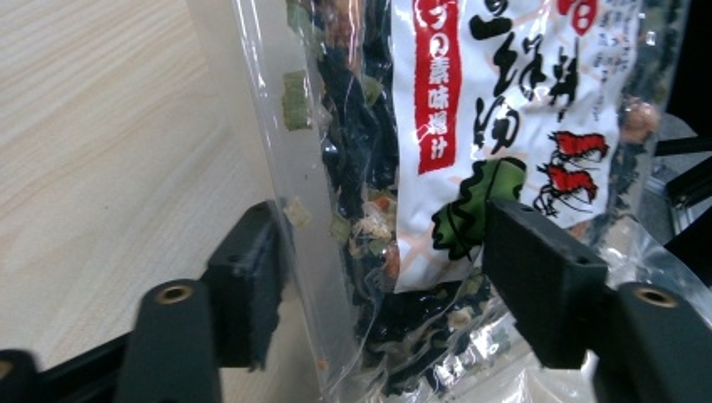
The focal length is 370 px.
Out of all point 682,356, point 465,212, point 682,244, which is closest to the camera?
point 682,356

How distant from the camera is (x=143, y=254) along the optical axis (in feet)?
0.454

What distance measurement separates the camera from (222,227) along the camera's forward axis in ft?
0.498

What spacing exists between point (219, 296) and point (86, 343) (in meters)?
0.084

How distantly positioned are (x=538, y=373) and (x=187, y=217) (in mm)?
159

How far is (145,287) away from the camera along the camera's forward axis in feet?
0.435

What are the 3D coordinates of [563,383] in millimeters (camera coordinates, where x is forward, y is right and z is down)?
(148, 85, 74)

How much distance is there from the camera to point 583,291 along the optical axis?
0.066 m

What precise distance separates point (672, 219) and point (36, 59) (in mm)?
1530

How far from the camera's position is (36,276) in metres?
0.126

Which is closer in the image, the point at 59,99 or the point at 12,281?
the point at 12,281

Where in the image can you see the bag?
[494, 101]

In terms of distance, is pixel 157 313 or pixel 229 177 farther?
pixel 229 177

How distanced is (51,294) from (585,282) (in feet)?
0.520

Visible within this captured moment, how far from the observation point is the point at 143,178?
0.506 feet

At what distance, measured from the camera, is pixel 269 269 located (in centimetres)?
8.2

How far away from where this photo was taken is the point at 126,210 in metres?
0.146

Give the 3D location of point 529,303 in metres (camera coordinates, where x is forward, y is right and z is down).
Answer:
(0.077, 0.037, 0.022)
